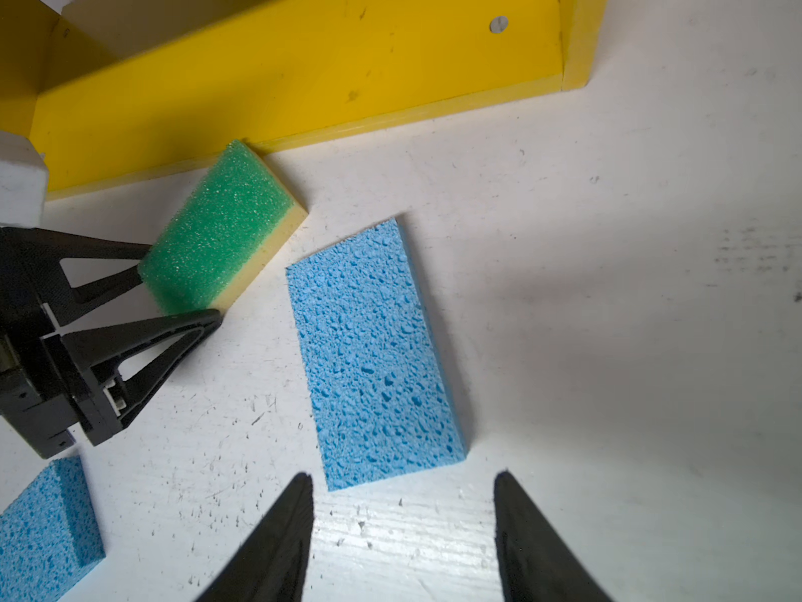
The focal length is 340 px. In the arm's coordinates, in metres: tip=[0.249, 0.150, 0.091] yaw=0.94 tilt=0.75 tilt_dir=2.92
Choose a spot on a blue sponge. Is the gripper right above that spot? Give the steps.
Blue sponge: at (39, 548)
Going straight down, the gripper lands at: (452, 441)
Offset right in the picture ~ -0.300 m
Offset up in the picture ~ -0.083 m
Picture right, in the arm's axes = (cos(yaw), sin(yaw)) = (cos(0.94), sin(0.94)) = (0.590, 0.808)
Picture up, in the arm's axes = (-sin(yaw), cos(yaw)) = (-0.808, 0.590)
Move = offset right * picture right + offset up * picture up = -0.300 * (0.590, 0.808) + (-0.083) * (-0.808, 0.590) = (-0.110, -0.291) m
Goal = tip + move = (0.249, 0.150) + (-0.110, -0.291) = (0.139, -0.141) m
Distance to move = sqrt((-0.110)**2 + (-0.291)**2) = 0.311 m
Lined up (within 0.02 m)? 0.311 >= 0.02, so no
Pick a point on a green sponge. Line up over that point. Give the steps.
Green sponge: at (239, 216)
Going straight down, the gripper lands at: (452, 441)
Offset right in the picture ~ -0.132 m
Offset up in the picture ~ 0.123 m
Picture right, in the arm's axes = (cos(yaw), sin(yaw)) = (cos(0.94), sin(0.94)) = (0.590, 0.808)
Picture up, in the arm's axes = (-sin(yaw), cos(yaw)) = (-0.808, 0.590)
Move = offset right * picture right + offset up * picture up = -0.132 * (0.590, 0.808) + 0.123 * (-0.808, 0.590) = (-0.177, -0.034) m
Goal = tip + move = (0.249, 0.150) + (-0.177, -0.034) = (0.072, 0.116) m
Distance to move = sqrt((-0.177)**2 + (-0.034)**2) = 0.180 m
Lined up before moving (within 0.02 m)? 0.180 >= 0.02, so no
